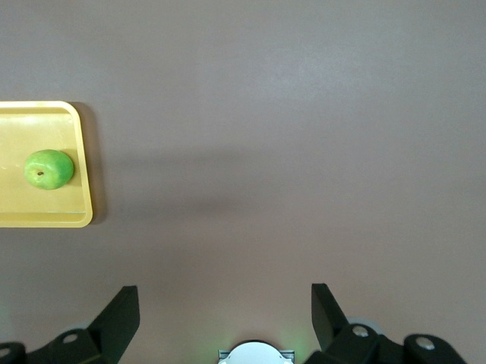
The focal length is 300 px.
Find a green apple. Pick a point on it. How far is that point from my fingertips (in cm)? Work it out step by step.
Where the fingertips would meet: pixel (225, 290), depth ≈ 16.4 cm
Green apple: pixel (49, 168), depth ≈ 55.5 cm
Ahead = object depth - fingertip depth = 55.5 - 16.4 = 39.1 cm
Right of the fingertips ≈ -36.1 cm
Down from the fingertips ≈ -8.7 cm
Distance = sqrt(ahead^2 + right^2 + down^2) = sqrt(39.1^2 + (-36.1)^2 + (-8.7)^2) = 53.9 cm
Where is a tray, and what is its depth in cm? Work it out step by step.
Pixel: (33, 125)
Opposite edges: (46, 101), (46, 227)
Span in the image = 227 - 101 = 126 px
Physical span ≈ 26.6 cm
Depth = focal length * physical span / span in the image = 300 * 26.6 / 126 = 63.3 cm
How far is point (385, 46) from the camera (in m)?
0.538
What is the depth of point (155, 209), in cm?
64.2
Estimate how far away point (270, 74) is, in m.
0.560
